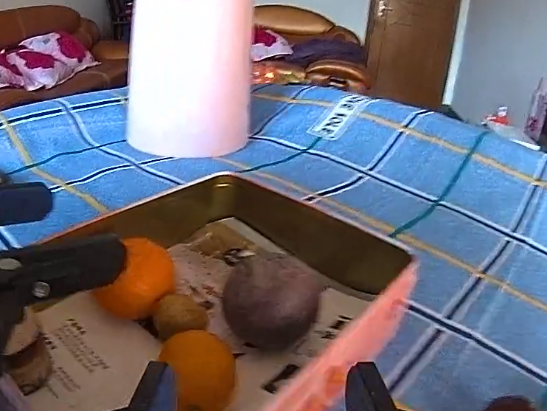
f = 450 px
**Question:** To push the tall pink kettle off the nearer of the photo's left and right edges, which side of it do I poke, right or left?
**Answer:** Right.

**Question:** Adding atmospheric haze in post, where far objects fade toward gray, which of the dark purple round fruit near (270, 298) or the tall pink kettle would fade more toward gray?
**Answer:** The tall pink kettle.

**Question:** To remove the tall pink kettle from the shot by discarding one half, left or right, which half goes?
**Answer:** Left.

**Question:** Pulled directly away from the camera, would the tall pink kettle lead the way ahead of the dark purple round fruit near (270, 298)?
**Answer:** Yes.

